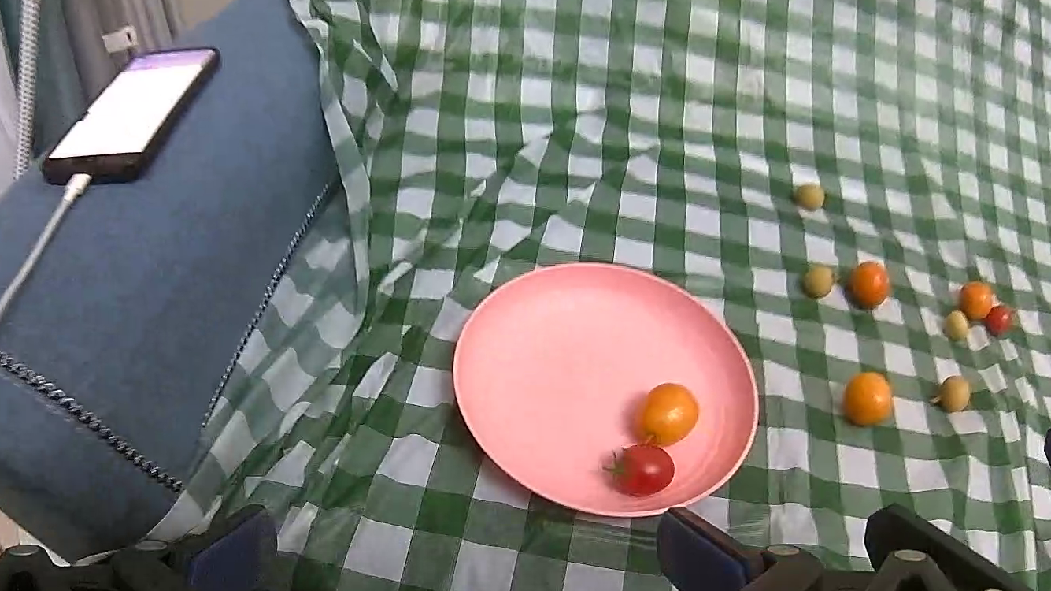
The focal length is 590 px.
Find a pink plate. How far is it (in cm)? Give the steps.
Position in the image: (549, 348)
Edge pixels: (459, 335), (752, 444)
Size in the image = sqrt((752 - 459)**2 + (444 - 335)**2) = 313 px
Actual size ~ 19.8 cm
Depth = focal length * actual size / size in the image = 590 * 19.8 / 313 = 37.3 cm
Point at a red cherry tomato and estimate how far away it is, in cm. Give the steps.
Position in the image: (644, 470)
Edge pixels: (613, 471), (675, 471)
Size in the image = 675 - 613 = 62 px
Actual size ~ 3.6 cm
Depth = focal length * actual size / size in the image = 590 * 3.6 / 62 = 34.3 cm
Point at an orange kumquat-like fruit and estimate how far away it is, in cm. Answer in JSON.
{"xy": [669, 413], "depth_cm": 33.2}
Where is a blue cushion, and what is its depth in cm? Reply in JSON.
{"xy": [116, 332], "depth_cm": 24.8}
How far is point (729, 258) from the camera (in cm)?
46.9
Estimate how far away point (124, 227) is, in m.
0.269
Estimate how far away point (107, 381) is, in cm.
23.9
